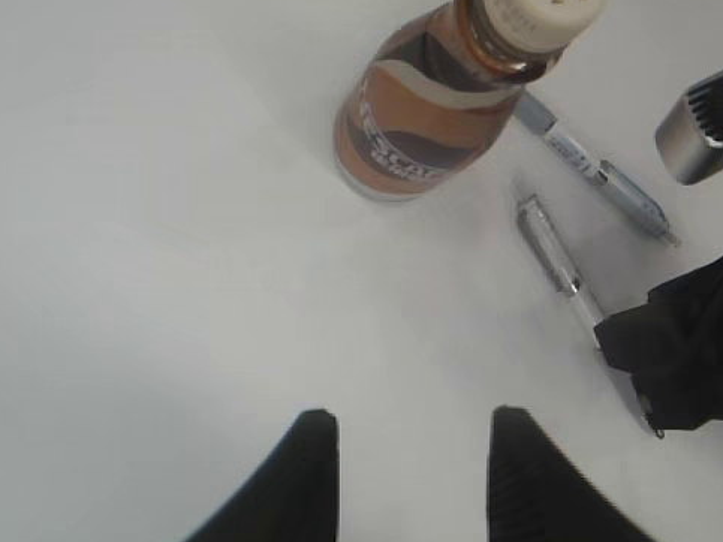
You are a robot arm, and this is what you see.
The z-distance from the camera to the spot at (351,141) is 31 centimeters.
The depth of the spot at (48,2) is 32 centimeters.
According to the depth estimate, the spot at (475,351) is 35 centimeters from the camera.
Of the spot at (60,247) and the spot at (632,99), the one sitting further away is the spot at (632,99).
